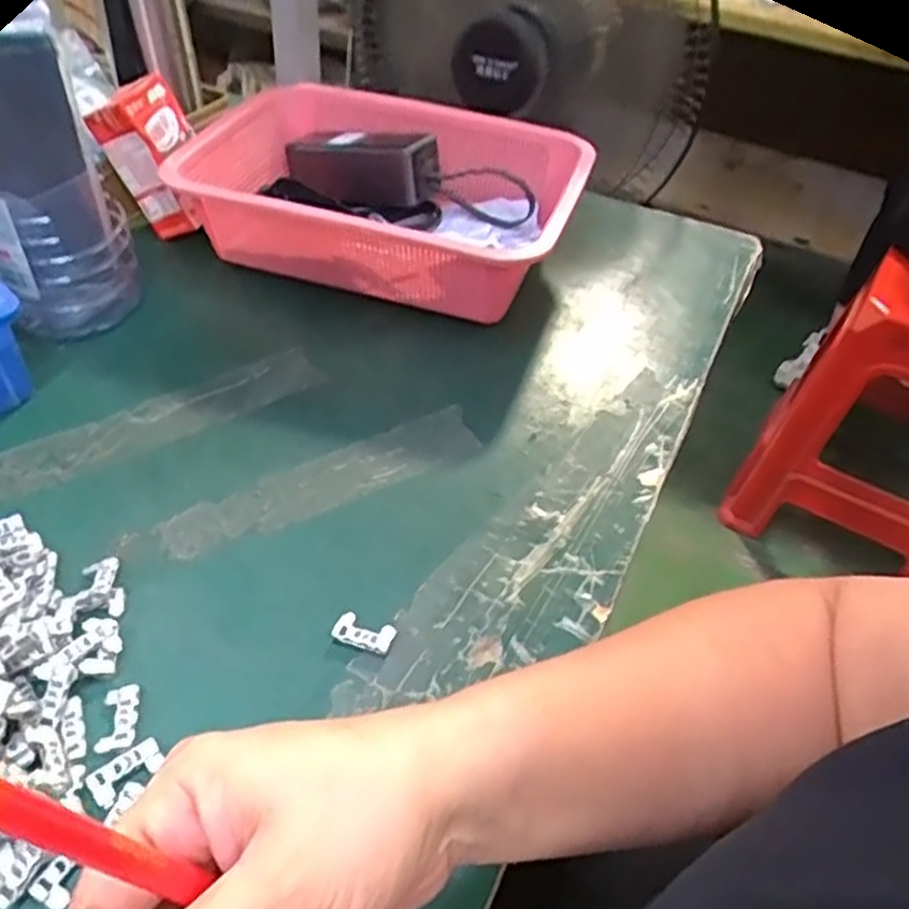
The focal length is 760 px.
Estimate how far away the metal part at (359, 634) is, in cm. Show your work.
Edges: (334, 624), (392, 643)
Real size ≈ 3.1 cm
Apparent size = √((392 − 334)² + (643 − 624)²) = 61 px
Depth = focal length × real size ÷ apparent size = 760 × 3.1 ÷ 61 = 38.6 cm
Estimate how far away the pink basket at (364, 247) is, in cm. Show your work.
Edges: (177, 148), (557, 239)
Real size ≈ 32.1 cm
Apparent size = √((557 − 177)² + (239 − 148)²) = 391 px
Depth = focal length × real size ÷ apparent size = 760 × 32.1 ÷ 391 = 62.4 cm
